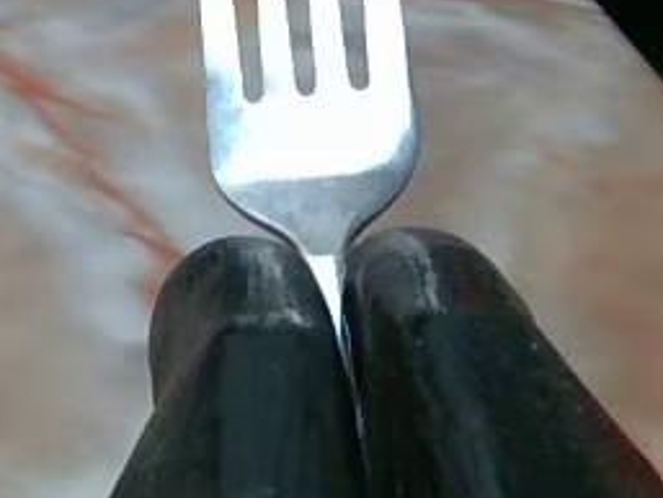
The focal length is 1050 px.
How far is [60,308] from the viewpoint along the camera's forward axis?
29.4 cm

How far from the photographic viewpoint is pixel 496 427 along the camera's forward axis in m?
0.07

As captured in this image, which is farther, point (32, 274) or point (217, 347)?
point (32, 274)

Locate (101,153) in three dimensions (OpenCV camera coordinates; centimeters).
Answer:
(-8.1, -3.3, 35.6)

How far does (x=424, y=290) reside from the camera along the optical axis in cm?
8.6

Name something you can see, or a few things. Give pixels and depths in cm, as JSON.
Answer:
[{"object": "fork", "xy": [316, 145], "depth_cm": 11.6}]

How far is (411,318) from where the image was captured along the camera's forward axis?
0.271 feet

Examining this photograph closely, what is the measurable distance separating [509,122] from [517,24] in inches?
3.17

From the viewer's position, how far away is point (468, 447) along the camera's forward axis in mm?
67

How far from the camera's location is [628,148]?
0.39 metres

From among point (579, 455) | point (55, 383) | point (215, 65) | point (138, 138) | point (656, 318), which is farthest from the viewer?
point (138, 138)

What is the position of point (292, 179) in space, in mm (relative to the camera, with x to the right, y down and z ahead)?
(-5, -7, 114)

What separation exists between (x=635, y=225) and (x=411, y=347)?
285mm

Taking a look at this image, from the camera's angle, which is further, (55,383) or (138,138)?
(138,138)

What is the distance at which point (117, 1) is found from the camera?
448mm

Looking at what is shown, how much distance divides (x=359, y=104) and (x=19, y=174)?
9.88 inches

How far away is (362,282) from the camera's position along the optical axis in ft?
0.31

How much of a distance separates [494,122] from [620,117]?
48 millimetres
